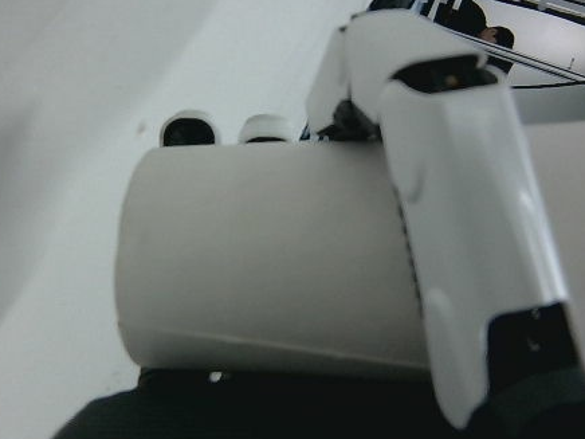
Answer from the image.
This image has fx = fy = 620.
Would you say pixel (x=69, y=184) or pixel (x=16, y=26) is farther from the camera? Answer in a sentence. Looking at pixel (x=69, y=184) and pixel (x=16, y=26), the one further back is pixel (x=69, y=184).
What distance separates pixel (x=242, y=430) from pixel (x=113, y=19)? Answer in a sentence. Going straight from pixel (x=242, y=430) to pixel (x=113, y=19) covers 6.8 inches.
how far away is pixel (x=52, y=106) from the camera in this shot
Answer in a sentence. From where the picture was taken, pixel (x=52, y=106) is about 8.2 inches away.
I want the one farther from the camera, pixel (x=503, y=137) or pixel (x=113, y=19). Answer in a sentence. Ranking pixel (x=503, y=137) and pixel (x=113, y=19) by depth, the farther comes out as pixel (x=113, y=19).
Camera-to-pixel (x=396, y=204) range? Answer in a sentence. Pixel (x=396, y=204) appears at a camera distance of 4.1 inches.
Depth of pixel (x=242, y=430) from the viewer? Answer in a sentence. The z-distance from the camera to pixel (x=242, y=430) is 3.7 inches.
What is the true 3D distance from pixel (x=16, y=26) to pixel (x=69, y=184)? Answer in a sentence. The distance separating pixel (x=16, y=26) and pixel (x=69, y=184) is roughly 3.0 inches.
